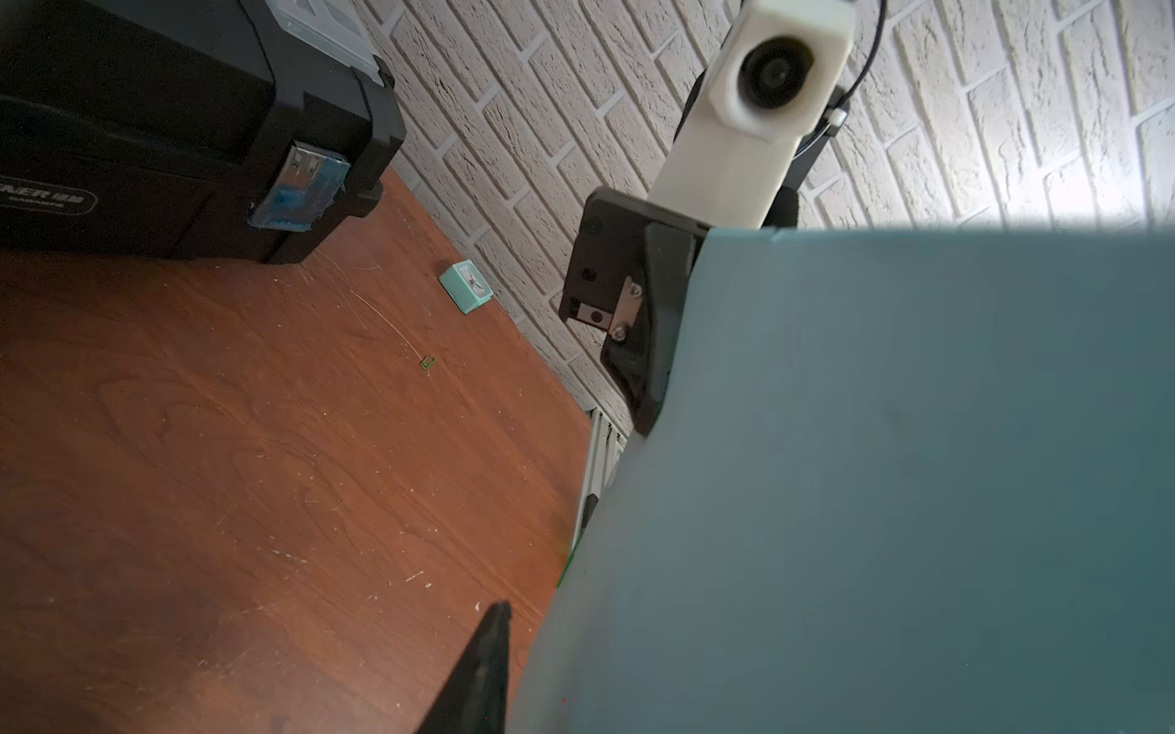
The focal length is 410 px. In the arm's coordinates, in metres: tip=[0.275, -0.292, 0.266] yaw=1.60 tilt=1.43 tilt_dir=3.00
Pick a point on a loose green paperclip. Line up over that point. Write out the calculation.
Loose green paperclip: at (427, 363)
Spot straight below the gripper: below the image
Gap right in the image ≈ 0.031 m
Gap up in the image ≈ 0.340 m
Image right, in the arm's axes = (cos(yaw), sin(yaw)) = (cos(1.60), sin(1.60)) = (-0.029, 1.000)
Image up, in the arm's axes = (-sin(yaw), cos(yaw)) = (-1.000, -0.029)
Move = gap right × image right + gap up × image up = 0.031 × (-0.029, 1.000) + 0.340 × (-1.000, -0.029) = (-0.341, 0.021) m
New position = tip + move = (0.275, -0.292) + (-0.341, 0.021) = (-0.066, -0.271) m
Distance to move = √((-0.341)² + 0.021²) = 0.342 m
Lined up before moving (within 0.02 m)? 0.342 ≥ 0.02, so no
